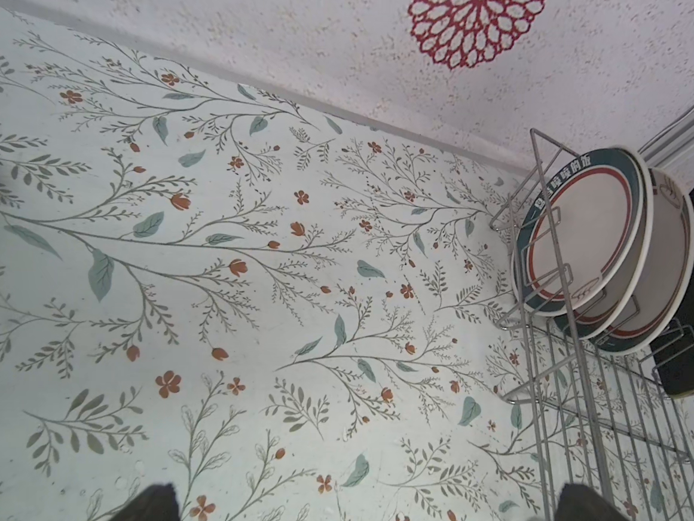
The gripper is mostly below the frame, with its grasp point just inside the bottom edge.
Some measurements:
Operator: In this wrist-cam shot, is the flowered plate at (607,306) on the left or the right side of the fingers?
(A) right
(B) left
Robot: (A) right
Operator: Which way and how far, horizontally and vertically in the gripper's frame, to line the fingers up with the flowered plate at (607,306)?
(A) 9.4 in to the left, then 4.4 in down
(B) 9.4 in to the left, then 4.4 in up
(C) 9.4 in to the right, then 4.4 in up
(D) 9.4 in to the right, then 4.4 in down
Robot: (D) 9.4 in to the right, then 4.4 in down
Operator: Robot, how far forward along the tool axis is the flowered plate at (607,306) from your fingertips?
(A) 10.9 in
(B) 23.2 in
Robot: (A) 10.9 in
